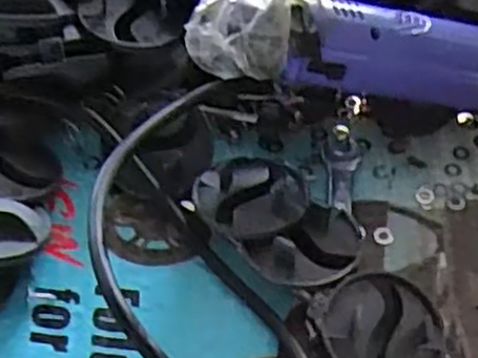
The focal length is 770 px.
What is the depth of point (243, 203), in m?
0.378
